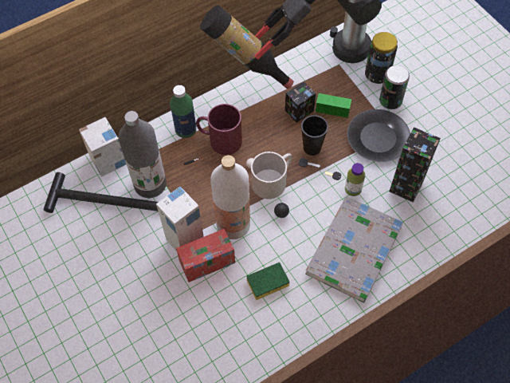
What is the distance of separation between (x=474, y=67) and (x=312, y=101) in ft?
1.68

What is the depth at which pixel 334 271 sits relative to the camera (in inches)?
68.41

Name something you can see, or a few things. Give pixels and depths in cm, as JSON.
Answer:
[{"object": "block", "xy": [333, 105], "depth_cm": 195.9}, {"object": "box", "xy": [300, 101], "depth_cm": 191.8}]

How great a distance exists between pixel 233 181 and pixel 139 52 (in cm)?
84.4

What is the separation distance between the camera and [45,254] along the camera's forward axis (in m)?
1.80

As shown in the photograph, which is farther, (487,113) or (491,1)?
(491,1)

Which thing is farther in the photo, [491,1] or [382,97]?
[491,1]

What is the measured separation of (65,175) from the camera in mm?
1910

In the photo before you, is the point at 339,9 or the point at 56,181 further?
the point at 339,9

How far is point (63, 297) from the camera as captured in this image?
1740 mm

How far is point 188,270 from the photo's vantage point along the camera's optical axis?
1697 millimetres

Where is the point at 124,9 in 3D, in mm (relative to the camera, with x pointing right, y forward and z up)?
(-382, 2070, 533)

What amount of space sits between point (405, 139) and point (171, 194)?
0.69 meters

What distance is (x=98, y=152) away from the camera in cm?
181.1

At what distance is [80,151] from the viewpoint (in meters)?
2.47

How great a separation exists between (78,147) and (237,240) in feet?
2.94

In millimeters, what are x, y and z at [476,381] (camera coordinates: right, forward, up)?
(710, 2260, -608)

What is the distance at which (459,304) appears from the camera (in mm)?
1711
